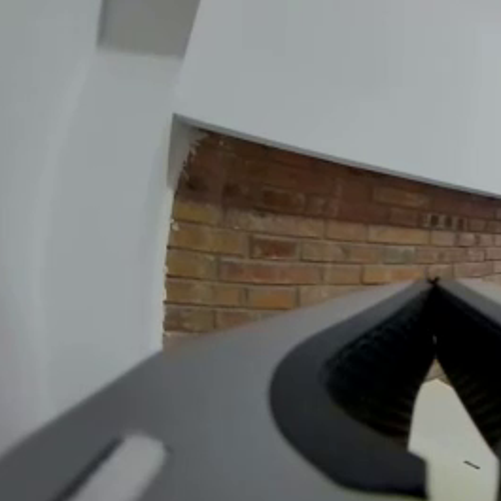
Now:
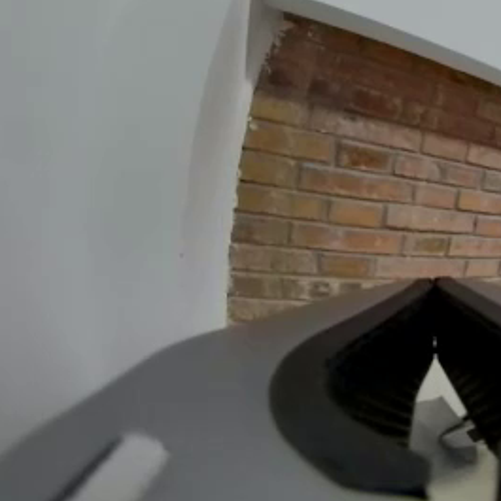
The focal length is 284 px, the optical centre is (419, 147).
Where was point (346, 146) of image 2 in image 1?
[258, 240]
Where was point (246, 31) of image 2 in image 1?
[168, 150]
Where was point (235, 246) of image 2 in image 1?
[167, 334]
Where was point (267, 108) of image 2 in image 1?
[186, 211]
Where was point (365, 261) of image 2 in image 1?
hidden
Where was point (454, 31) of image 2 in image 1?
[343, 142]
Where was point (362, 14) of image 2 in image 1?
[264, 137]
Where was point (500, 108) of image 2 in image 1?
[393, 191]
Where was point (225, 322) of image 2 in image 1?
hidden
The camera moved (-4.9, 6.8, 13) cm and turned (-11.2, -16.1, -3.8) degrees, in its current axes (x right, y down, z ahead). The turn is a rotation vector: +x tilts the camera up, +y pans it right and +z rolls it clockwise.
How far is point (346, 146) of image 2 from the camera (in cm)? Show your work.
Same point in image 1: (258, 240)
Lens distortion: too large to triangulate
Depth by eye ≈ 55.8 cm
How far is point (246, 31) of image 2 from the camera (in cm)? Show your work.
Same point in image 1: (168, 150)
Lens distortion: too large to triangulate
Depth by eye ≈ 38.5 cm
